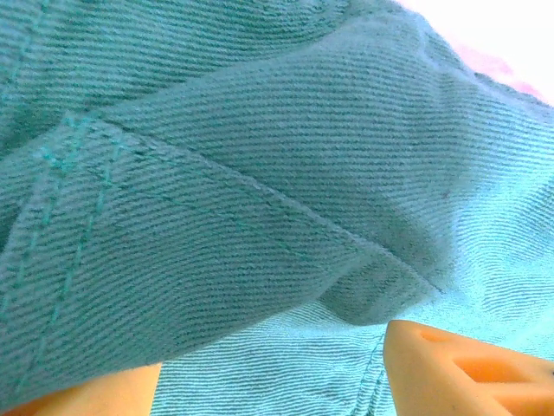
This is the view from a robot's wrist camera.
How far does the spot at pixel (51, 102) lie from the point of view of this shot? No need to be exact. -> 2 inches.
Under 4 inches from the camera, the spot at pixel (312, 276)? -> Yes.
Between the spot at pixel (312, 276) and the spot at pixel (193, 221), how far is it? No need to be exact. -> 1 inch.
